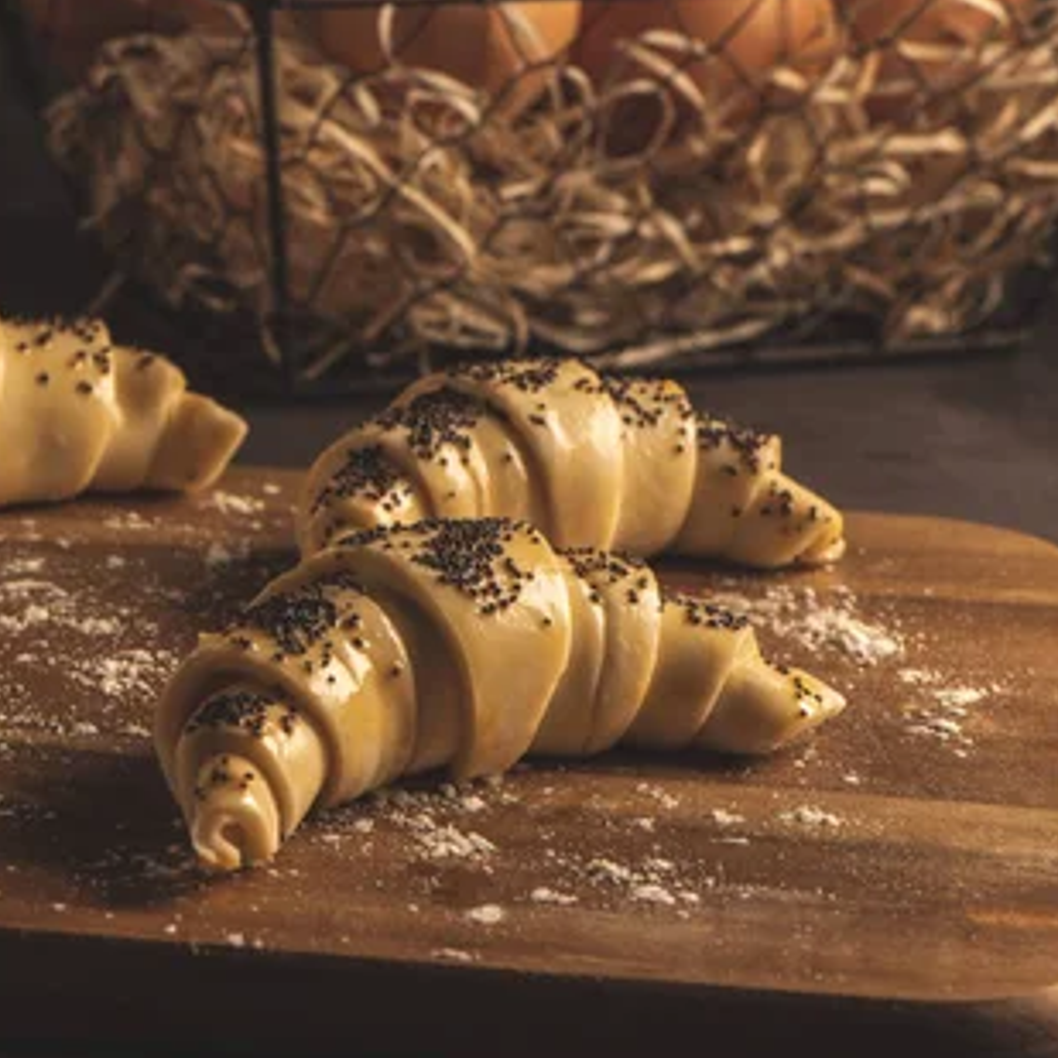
### Ranking the point at (323, 412) and the raw croissant at (450, 679) by distance from the camera, which comes out farther?
The point at (323, 412).

### I'd like the distance from the camera to the point at (443, 782). Roughly is fine.
About 74 cm.

### Give me the range from the camera to the point at (457, 737). Roughly is fine.
About 73 cm.

### Let me know the depth of the point at (248, 891). Roughly is fine.
About 70 cm.

